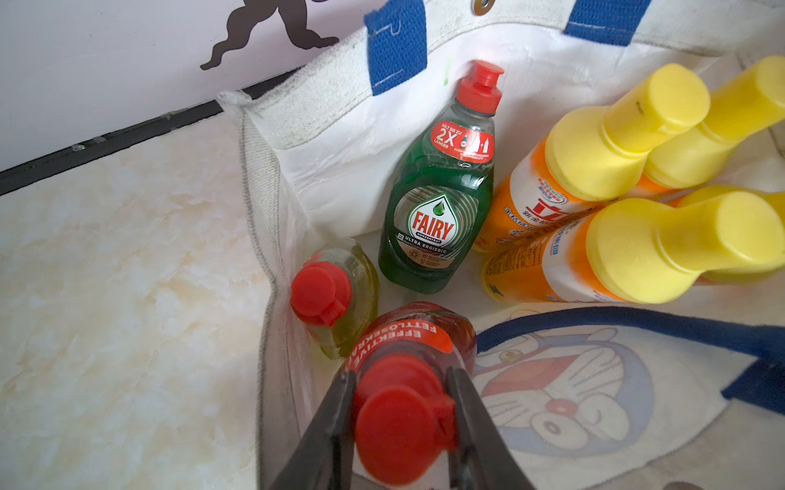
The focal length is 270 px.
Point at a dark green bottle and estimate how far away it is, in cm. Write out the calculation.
Position in the image: (442, 191)
Edge pixels: (415, 290), (479, 61)
Apparent size = √((479 − 415)² + (290 − 61)²) = 238 px
Physical size ≈ 18.9 cm
Depth = focal length × physical size / apparent size = 270 × 18.9 / 238 = 21.4 cm
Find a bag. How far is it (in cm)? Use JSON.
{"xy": [328, 131], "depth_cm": 13.7}
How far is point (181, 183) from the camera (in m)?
0.336
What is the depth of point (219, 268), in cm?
31.9
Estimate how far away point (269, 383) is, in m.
0.114
